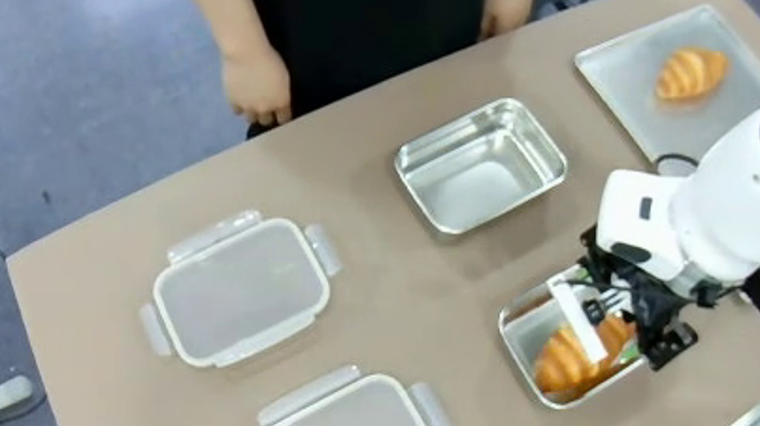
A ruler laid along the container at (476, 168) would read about 0.182 m.
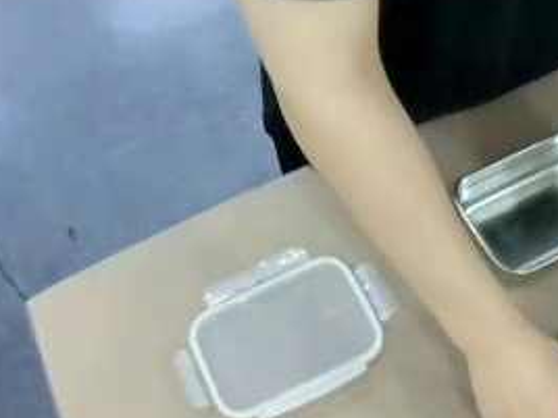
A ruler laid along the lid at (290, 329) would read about 0.231 m.
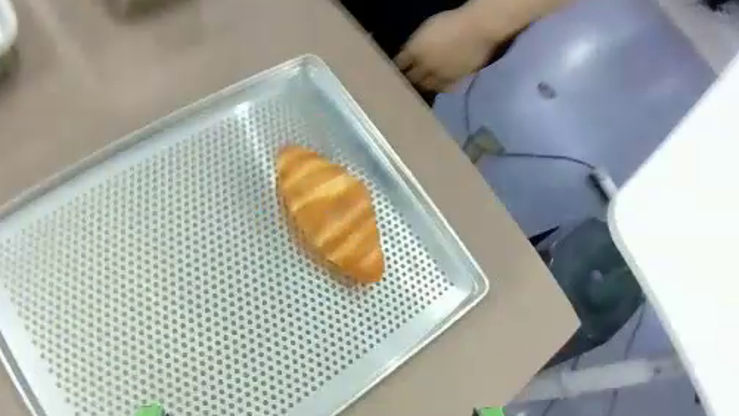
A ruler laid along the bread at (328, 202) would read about 0.139 m.
